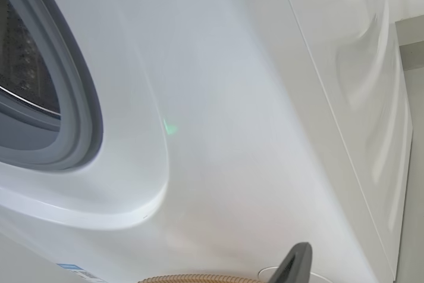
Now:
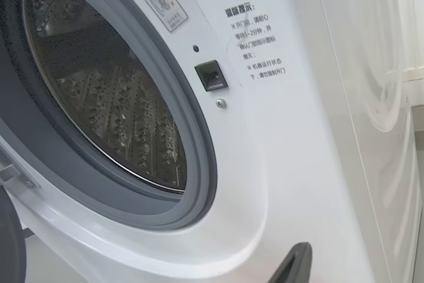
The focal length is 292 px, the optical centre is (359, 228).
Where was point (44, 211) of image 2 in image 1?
out of view
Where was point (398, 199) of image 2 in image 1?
[375, 107]
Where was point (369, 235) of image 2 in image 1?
[323, 139]
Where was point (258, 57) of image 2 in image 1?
out of view
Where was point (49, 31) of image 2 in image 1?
out of view
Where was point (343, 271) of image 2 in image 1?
[295, 198]
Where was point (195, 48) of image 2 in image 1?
out of view
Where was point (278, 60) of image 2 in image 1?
out of view
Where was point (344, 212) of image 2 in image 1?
[267, 92]
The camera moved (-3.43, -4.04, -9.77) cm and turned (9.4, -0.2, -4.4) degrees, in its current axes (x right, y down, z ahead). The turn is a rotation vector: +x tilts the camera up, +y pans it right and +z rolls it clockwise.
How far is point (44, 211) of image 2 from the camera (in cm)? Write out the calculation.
Match in image 1: out of view, so can't triangulate
Estimated depth ≈ 44.1 cm
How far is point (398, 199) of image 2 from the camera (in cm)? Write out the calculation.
Match in image 1: (375, 107)
Lens distortion: small
Without the rotation = (375, 107) rotated by (-9.4, 0.2, 4.4) degrees = (382, 161)
Parallax in y = 161 − 199 = -38 px
Pixels from centre = 161 − 228 = -67 px
Depth = (focal length × move down − pixels from centre × move ahead) / parallax = (292 × (-4.04) − (-67) × (-9.77)) / (-38) = (-1179.68 − 654.59) / (-38) = -1834.27 / (-38) = 48.3 cm
